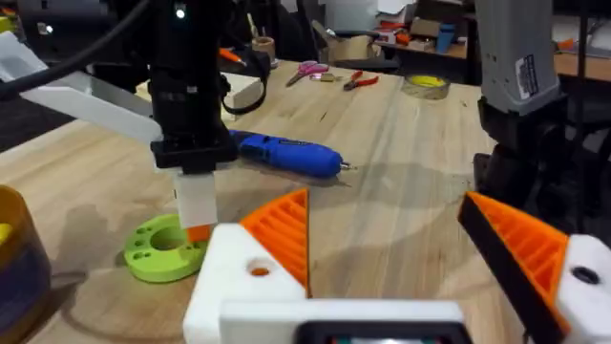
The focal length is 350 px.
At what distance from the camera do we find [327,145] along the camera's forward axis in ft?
1.945

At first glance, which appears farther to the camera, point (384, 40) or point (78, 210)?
point (384, 40)

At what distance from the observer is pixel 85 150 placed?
553mm

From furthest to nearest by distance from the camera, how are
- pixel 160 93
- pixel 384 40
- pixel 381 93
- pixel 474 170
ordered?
pixel 384 40, pixel 381 93, pixel 474 170, pixel 160 93

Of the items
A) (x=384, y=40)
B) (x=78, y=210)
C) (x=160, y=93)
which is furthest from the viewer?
(x=384, y=40)

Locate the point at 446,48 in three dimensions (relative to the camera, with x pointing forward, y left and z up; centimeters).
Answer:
(196.2, -80.9, 71.8)

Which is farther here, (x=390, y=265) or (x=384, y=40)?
(x=384, y=40)

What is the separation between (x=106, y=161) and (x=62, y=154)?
3.03 inches

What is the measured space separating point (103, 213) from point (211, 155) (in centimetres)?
23.4

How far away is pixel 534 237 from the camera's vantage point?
18.0 centimetres

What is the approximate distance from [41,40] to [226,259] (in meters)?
0.213

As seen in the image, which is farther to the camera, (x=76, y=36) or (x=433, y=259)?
(x=433, y=259)

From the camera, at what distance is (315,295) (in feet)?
1.104

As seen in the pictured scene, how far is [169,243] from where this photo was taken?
0.384 metres

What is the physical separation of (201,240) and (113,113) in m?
0.160

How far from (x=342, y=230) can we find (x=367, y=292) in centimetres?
9.0

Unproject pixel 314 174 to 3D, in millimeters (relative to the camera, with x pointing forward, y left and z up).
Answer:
(494, -17, 2)

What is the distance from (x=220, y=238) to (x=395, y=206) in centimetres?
34.6

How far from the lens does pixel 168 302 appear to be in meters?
0.325

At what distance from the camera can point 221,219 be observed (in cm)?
42.6

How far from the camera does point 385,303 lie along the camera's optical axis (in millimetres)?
107

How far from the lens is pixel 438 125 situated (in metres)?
0.673

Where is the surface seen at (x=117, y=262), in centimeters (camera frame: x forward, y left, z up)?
(36.4, 19.4, -9.1)
